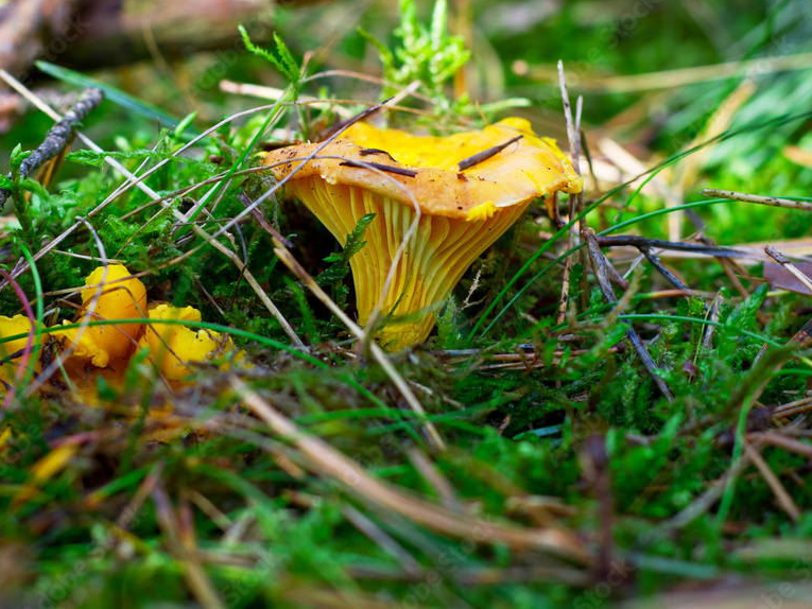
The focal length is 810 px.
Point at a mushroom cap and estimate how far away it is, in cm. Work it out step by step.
Pixel: (439, 169)
Edge pixels: (264, 162), (576, 175)
Size in pixels = √((576 - 264)² + (175 - 162)²) = 312 px
Physical size ≈ 5.3 cm
Distance from the camera = focal length × physical size / size in pixels = 810 × 5.3 / 312 = 13.8 cm
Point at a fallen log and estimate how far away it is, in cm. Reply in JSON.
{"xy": [98, 21], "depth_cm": 27.2}
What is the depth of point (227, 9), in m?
0.274
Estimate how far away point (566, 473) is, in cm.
11.6
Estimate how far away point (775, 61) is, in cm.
27.2
